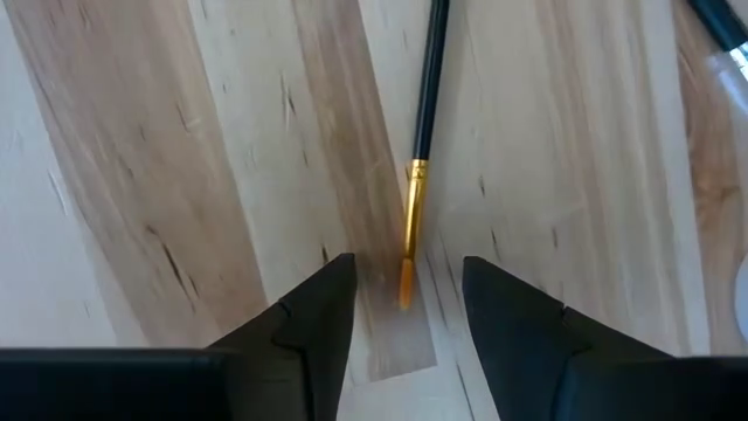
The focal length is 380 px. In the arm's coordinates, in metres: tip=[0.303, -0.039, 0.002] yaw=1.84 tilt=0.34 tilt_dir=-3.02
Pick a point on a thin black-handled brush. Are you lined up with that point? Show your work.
Thin black-handled brush: pixel (423, 130)
Where the gripper would land: (411, 279)
Offset right in the picture ≈ 0.002 m
Offset up in the picture ≈ 0.040 m
Picture right, in the arm's axes = (cos(yaw), sin(yaw)) = (cos(1.84), sin(1.84)) = (-0.266, 0.964)
Picture up, in the arm's axes = (-sin(yaw), cos(yaw)) = (-0.964, -0.266)
Move = offset right · picture right + offset up · picture up = 0.002 · (-0.266, 0.964) + 0.040 · (-0.964, -0.266) = (-0.039, -0.009) m
New position = tip + move = (0.303, -0.039) + (-0.039, -0.009) = (0.264, -0.048) m
Distance to move = √((-0.039)² + (-0.009)²) = 0.040 m
Lined up (within 0.02 m)? 0.040 ≥ 0.02, so no
